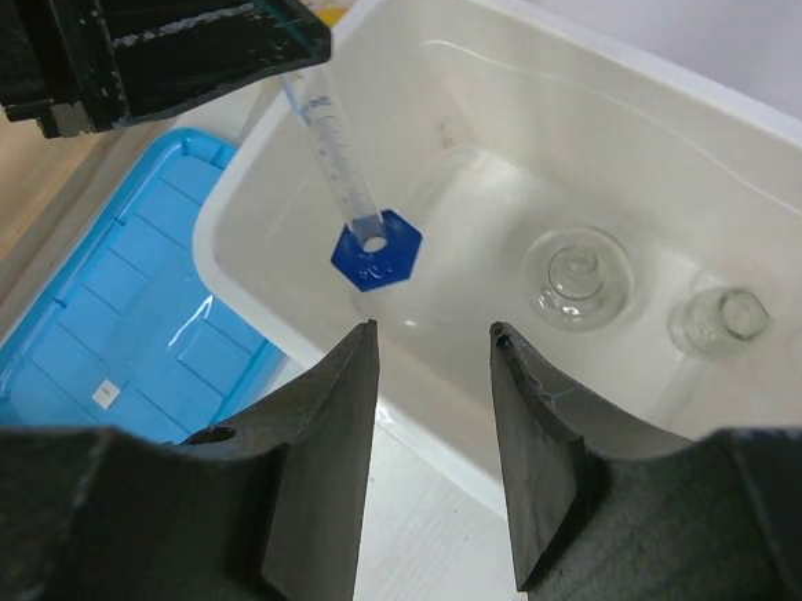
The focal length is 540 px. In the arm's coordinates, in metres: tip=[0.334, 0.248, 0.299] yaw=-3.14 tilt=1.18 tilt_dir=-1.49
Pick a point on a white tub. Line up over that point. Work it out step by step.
White tub: at (510, 124)
Going straight down, the gripper lands at: (502, 396)
Offset right in the picture ≈ 0.017 m
Offset up in the picture ≈ 0.198 m
Picture right, in the arm's axes = (cos(yaw), sin(yaw)) = (cos(-3.14), sin(-3.14)) = (-1.000, -0.002)
Picture up, in the arm's axes = (-sin(yaw), cos(yaw)) = (0.002, -1.000)
Move = offset right × picture right + offset up × picture up = 0.017 × (-1.000, -0.002) + 0.198 × (0.002, -1.000) = (-0.017, -0.198) m
New position = tip + move = (0.334, 0.248) + (-0.017, -0.198) = (0.317, 0.050) m
Distance to move = √((-0.017)² + (-0.198)²) = 0.199 m
Lined up before moving (within 0.02 m)? 0.199 ≥ 0.02, so no
